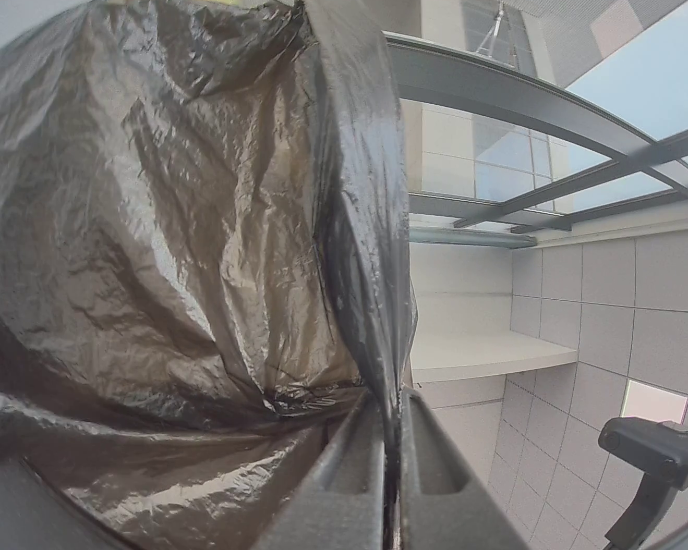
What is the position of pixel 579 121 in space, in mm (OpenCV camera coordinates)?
(831, -543, 649)

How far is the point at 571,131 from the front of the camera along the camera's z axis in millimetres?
653

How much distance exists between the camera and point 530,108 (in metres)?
0.64

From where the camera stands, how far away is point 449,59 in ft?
2.03

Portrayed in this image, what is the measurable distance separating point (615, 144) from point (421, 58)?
0.86 m

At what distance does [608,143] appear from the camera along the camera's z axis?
66.1cm

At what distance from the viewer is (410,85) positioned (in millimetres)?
624

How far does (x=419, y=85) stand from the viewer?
62.4 centimetres

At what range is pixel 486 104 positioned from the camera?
64.0cm

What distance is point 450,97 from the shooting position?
0.64 m

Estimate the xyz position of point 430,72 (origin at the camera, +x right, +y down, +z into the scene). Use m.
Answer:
(0.231, -0.579, 0.621)

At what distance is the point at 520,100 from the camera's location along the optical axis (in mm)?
639

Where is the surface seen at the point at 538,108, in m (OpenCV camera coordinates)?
(0.623, -0.543, 0.642)
